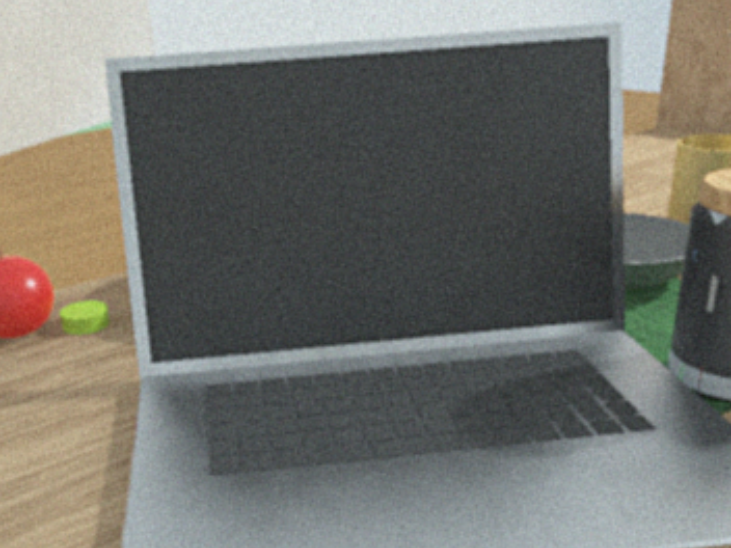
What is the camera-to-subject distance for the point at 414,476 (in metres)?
0.46

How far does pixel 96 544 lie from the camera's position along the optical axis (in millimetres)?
424

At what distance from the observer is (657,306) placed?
715 mm

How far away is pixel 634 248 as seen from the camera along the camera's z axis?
817mm

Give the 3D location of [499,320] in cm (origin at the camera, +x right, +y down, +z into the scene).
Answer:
(9.7, 3.5, 62.4)

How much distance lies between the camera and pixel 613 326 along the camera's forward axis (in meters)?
0.64

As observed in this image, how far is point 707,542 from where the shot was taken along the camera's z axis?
1.355 feet

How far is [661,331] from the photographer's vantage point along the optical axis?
669 millimetres

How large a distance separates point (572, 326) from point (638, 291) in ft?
0.46

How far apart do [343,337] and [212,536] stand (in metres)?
0.22

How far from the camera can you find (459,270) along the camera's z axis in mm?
615

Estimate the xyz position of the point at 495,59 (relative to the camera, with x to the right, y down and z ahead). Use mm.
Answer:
(88, -148, 606)

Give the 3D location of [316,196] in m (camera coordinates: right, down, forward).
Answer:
(-0.035, -0.054, 0.592)

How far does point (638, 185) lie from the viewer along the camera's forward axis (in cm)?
106.7
